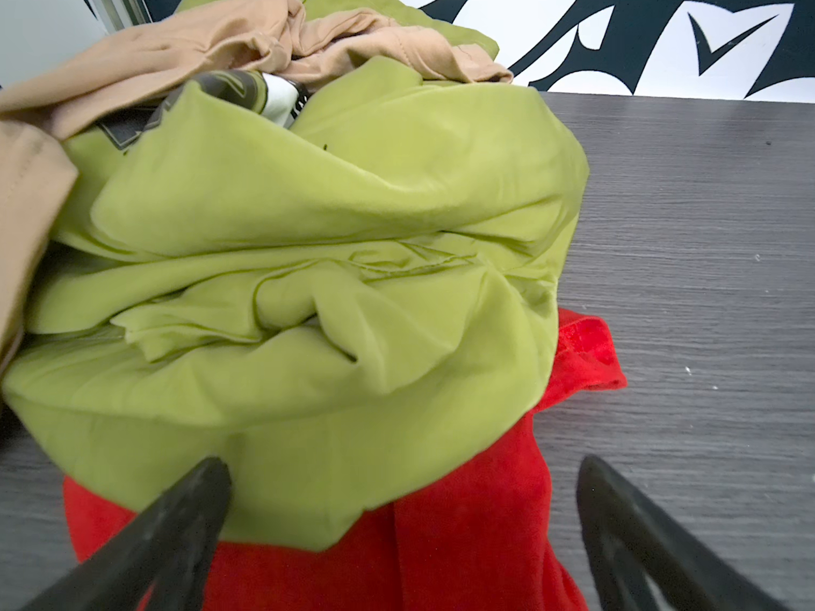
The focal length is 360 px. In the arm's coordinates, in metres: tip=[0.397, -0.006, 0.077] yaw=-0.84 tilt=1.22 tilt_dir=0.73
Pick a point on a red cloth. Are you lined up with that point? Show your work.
Red cloth: at (454, 547)
Spot straight below the gripper: (389, 520)
Offset right in the picture ~ 0.021 m
Offset up in the picture ~ -0.007 m
Picture right, in the arm's axes = (cos(yaw), sin(yaw)) = (cos(-0.84), sin(-0.84)) = (0.667, -0.745)
Picture up, in the arm's axes = (-sin(yaw), cos(yaw)) = (0.745, 0.667)
Move = offset right * picture right + offset up * picture up = 0.021 * (0.667, -0.745) + (-0.007) * (0.745, 0.667) = (0.009, -0.020) m
Target = tip + move = (0.397, -0.006) + (0.009, -0.020) = (0.406, -0.026) m
Distance to move = sqrt(0.009**2 + (-0.020)**2) = 0.022 m
Lined up (within 0.02 m)? 0.022 >= 0.02, so no
